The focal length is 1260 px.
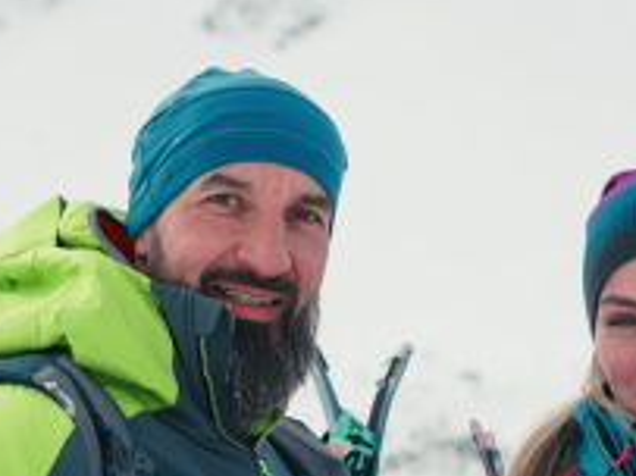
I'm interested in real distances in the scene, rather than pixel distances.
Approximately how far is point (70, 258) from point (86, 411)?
10.9 inches

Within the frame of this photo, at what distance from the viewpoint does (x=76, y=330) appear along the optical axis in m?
1.73

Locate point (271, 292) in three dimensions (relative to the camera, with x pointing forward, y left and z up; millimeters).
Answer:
(2113, 77, -92)

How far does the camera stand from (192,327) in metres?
1.86

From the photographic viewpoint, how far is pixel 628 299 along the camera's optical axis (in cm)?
209

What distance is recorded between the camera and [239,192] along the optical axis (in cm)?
215

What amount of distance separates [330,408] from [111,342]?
0.91 meters

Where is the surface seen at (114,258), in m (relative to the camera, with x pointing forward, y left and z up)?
(1.95, 0.31, -0.03)

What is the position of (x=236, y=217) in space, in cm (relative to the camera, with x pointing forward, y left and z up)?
(215, 14, 3)

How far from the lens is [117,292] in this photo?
1.82 meters

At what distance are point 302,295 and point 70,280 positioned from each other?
1.56ft

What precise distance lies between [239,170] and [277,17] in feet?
114

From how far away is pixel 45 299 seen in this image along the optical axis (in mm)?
1785

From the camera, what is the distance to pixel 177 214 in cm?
215

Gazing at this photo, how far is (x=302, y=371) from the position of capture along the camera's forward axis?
2.16 meters

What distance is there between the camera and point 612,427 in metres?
2.13
